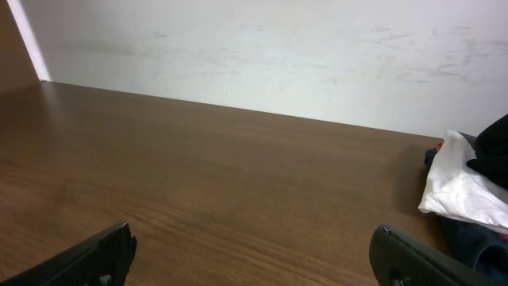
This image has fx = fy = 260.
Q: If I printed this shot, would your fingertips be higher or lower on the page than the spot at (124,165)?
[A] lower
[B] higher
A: A
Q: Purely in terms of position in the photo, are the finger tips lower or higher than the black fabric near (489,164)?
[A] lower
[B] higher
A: A
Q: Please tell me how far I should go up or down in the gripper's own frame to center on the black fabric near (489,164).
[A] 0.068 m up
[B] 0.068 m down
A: B
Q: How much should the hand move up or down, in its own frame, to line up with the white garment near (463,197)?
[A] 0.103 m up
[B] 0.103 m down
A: B
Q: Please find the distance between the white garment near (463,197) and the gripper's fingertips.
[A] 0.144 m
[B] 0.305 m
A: B
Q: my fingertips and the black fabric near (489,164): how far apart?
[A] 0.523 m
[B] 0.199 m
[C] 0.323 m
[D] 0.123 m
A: C
